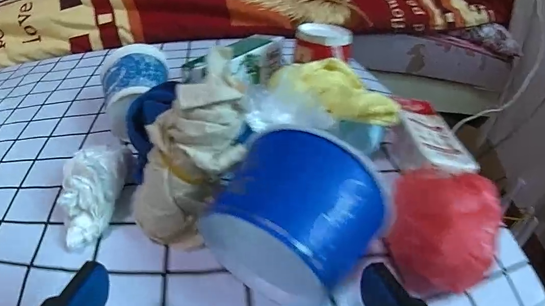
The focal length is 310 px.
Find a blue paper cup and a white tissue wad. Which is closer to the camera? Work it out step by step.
Blue paper cup: at (301, 210), depth: about 11.4 cm
White tissue wad: at (94, 175), depth: about 18.4 cm
Depths: 11.4 < 18.4
Closer: blue paper cup
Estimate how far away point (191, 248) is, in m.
0.18
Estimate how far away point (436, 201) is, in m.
0.14
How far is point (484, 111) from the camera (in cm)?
73.6
